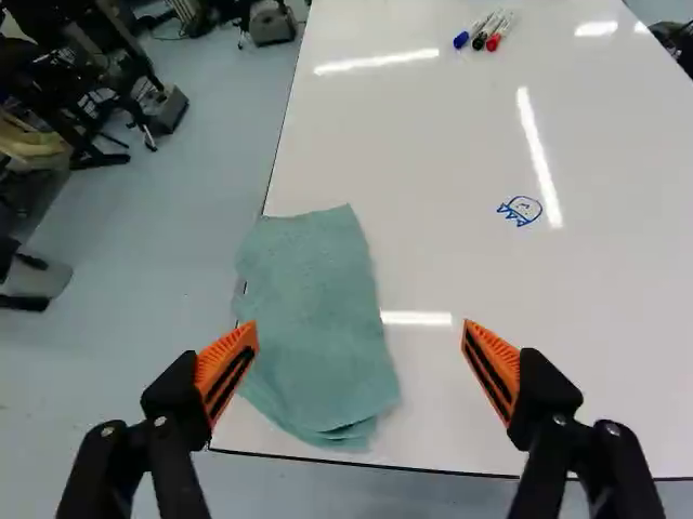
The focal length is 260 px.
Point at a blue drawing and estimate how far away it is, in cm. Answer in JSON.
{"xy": [520, 211], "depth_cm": 29.4}
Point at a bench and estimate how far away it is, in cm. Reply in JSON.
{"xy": [433, 129], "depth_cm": 37.3}
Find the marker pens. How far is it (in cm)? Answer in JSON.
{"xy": [485, 31], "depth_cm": 42.6}
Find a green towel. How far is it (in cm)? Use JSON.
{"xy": [313, 324], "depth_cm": 24.9}
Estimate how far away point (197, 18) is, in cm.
251.5
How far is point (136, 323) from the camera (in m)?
1.25
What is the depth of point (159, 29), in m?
2.90
